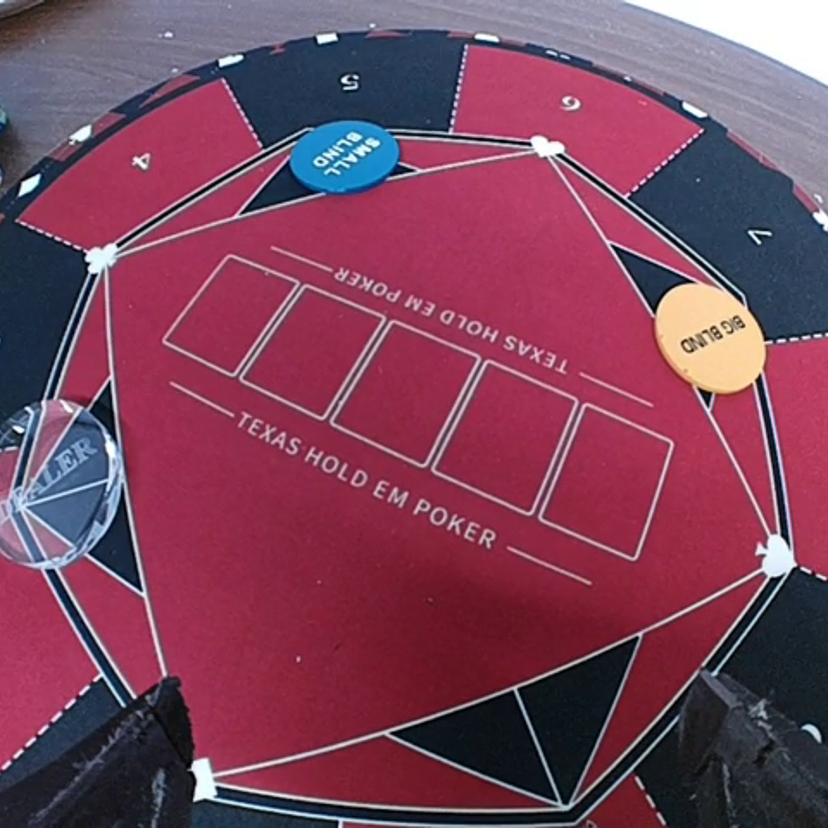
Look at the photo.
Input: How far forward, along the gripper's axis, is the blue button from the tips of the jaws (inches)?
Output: 8 inches.
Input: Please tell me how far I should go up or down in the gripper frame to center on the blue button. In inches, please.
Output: Up: 4 inches.
